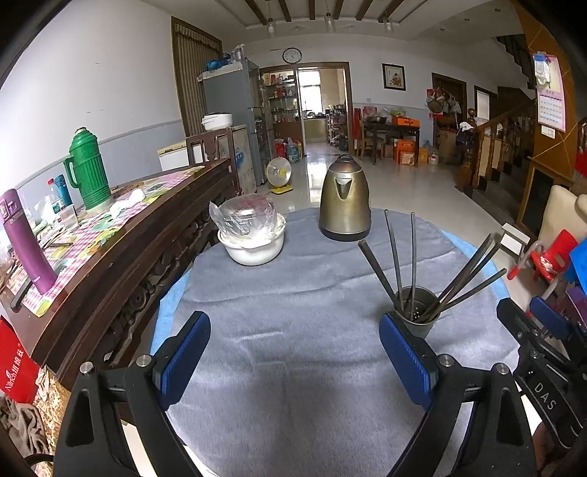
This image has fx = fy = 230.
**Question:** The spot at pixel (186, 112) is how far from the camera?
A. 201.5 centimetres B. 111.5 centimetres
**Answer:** A

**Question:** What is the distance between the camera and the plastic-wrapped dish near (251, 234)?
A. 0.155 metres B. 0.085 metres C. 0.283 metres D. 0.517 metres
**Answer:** D

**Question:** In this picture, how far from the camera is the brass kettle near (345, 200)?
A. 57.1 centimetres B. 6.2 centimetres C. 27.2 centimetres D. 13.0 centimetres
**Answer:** A

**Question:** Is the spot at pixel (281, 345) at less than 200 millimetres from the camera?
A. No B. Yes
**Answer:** A

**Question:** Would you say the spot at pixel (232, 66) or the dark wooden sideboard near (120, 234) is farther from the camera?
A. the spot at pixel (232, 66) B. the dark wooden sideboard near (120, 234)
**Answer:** A

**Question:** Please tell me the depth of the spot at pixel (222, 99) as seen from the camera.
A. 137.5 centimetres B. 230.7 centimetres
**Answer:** B

